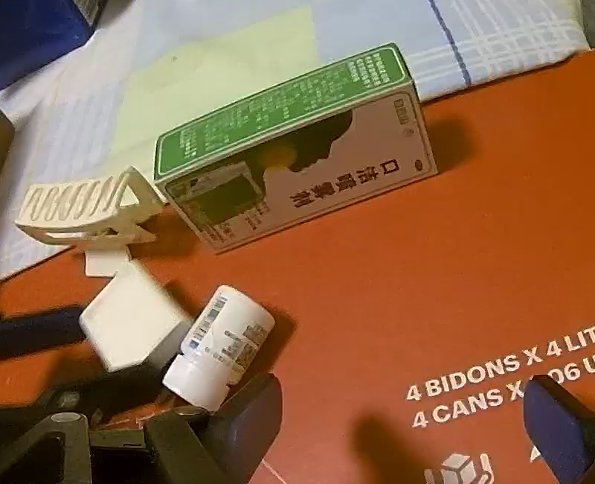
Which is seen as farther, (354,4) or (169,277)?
(354,4)

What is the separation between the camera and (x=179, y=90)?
35.8 cm

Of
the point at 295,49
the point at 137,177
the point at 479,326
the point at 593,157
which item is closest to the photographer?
the point at 479,326

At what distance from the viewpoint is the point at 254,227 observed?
10.20 inches

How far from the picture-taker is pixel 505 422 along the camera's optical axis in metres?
0.177

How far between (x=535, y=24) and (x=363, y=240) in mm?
163

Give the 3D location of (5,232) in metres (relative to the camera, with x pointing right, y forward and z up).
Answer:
(-0.207, 0.353, 0.007)

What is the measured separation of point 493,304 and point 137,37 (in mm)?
363

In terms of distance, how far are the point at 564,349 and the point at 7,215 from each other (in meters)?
0.361

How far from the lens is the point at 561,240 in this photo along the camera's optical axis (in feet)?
0.677

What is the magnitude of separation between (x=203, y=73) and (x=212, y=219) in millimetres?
150

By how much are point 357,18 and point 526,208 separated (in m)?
0.182

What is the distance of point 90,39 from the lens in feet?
1.522

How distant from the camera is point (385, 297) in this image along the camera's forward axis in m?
0.223

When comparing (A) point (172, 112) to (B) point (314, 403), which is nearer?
(B) point (314, 403)

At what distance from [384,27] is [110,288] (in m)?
0.216

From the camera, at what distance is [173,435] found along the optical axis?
3.51 inches

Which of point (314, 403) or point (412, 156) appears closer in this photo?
point (314, 403)

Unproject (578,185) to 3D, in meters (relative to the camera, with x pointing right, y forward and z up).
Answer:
(0.120, 0.217, 0.025)

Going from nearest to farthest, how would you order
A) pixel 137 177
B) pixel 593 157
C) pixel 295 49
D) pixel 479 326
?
pixel 479 326 → pixel 593 157 → pixel 137 177 → pixel 295 49

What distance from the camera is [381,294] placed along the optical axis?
225 mm

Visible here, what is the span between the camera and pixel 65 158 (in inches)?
14.54

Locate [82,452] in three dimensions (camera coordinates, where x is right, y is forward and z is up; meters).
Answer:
(-0.035, 0.079, -0.032)
